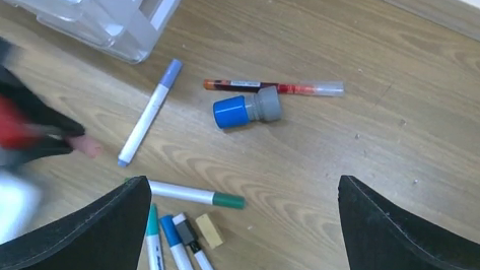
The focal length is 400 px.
**Question:** Could you work out how far sideways the hand needs to shift to line up with the purple-capped marker at 139,131?
[A] right 0.11 meters
[B] left 0.11 meters
**Answer:** B

**Question:** The purple-capped marker at 139,131 — depth?
[A] 0.84 meters
[B] 0.41 meters
**Answer:** B

